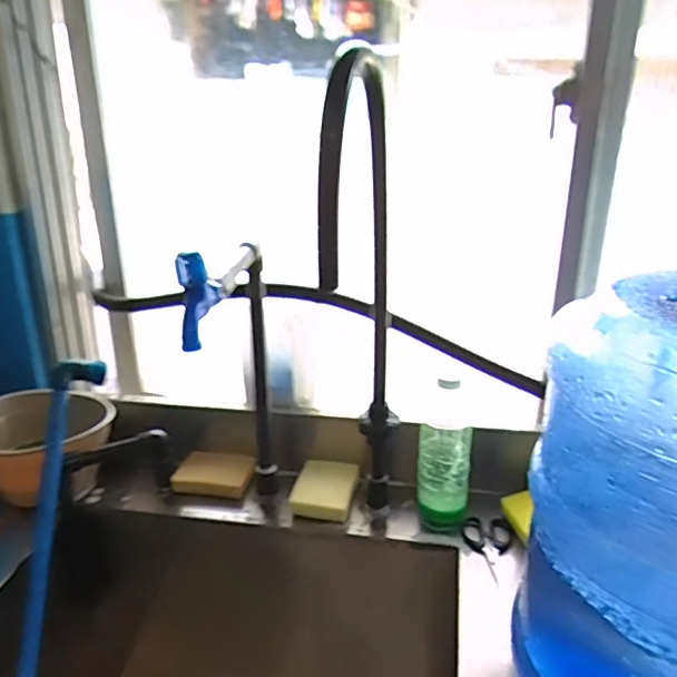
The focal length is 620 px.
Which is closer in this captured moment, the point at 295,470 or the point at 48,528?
the point at 48,528

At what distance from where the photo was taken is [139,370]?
3.374ft

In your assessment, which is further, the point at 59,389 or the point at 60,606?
the point at 60,606

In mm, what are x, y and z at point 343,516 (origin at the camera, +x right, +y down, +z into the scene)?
(6, 227, 794)

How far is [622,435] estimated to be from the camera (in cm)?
39.2

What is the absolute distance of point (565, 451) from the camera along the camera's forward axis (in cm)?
45.1

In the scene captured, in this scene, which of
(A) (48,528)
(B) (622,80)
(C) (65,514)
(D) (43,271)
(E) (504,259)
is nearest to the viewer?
(B) (622,80)

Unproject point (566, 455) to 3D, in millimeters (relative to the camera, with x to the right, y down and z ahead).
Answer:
(165, 85, 450)

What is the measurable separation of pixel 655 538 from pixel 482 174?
2.493 ft

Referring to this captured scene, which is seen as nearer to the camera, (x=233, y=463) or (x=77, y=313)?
(x=233, y=463)

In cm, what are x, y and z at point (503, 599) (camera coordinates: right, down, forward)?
(18.6, 29.4, 70.1)

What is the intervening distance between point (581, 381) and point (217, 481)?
56.2 centimetres

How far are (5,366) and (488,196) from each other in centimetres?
80.7

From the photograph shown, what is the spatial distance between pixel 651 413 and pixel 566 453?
9.1 cm

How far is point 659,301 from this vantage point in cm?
42.8

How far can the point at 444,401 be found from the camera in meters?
0.876

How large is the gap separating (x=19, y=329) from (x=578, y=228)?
0.806m

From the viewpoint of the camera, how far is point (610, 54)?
69.0 cm

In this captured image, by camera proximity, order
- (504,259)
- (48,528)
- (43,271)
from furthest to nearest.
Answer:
1. (504,259)
2. (43,271)
3. (48,528)

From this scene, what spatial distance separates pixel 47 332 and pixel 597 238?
2.625 ft

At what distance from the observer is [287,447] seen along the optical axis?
919mm

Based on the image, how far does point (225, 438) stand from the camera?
903 millimetres

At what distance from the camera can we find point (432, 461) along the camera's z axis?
2.508 ft
